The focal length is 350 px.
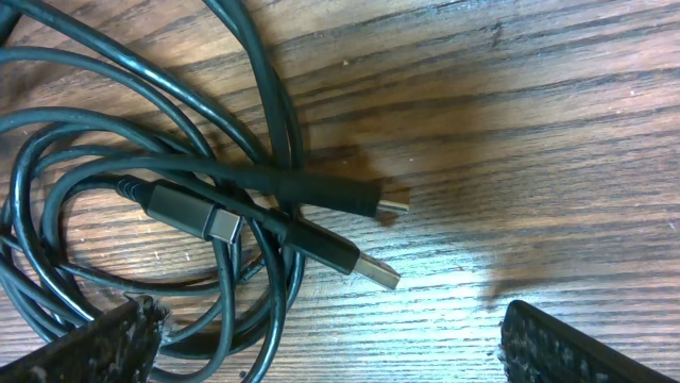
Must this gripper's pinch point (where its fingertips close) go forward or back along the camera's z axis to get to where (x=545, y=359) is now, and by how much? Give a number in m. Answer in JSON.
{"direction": "back", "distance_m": 0.017}

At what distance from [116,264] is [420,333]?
117 mm

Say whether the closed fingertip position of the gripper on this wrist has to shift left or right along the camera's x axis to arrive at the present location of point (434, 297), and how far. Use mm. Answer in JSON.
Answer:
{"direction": "right", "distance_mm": 31}

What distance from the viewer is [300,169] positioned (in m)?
0.101

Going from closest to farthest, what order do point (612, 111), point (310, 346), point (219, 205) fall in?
point (612, 111) < point (219, 205) < point (310, 346)

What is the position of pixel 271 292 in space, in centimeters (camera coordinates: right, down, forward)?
(-2.2, 3.4, 11.3)

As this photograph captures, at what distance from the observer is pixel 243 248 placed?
0.388 ft

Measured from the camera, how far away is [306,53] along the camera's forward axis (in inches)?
3.68

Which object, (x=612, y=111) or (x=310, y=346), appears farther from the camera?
(x=310, y=346)

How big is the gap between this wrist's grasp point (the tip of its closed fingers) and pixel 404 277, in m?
0.027

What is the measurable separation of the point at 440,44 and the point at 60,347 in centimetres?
10.4

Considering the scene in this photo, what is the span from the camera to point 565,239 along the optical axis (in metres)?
0.096

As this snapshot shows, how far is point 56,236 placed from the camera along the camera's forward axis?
0.133 meters

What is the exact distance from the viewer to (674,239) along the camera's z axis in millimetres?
90

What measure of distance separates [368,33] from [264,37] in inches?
1.13

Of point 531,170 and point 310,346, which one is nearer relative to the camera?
point 531,170

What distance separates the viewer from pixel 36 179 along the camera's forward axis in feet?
0.418

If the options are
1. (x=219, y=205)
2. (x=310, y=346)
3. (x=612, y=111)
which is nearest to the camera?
(x=612, y=111)

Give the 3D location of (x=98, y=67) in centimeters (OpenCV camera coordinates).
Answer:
(-7.1, -3.7, 10.2)

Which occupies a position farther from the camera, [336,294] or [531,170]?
[336,294]

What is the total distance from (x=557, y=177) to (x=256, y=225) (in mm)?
86

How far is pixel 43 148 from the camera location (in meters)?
0.118

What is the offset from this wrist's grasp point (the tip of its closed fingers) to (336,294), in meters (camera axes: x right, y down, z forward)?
(0.000, 0.000, 0.022)

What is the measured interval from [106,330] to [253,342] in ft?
0.203

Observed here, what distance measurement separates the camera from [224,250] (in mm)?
112

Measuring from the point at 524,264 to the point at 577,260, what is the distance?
14 mm

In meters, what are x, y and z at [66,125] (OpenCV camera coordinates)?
(-0.089, -0.021, 0.112)
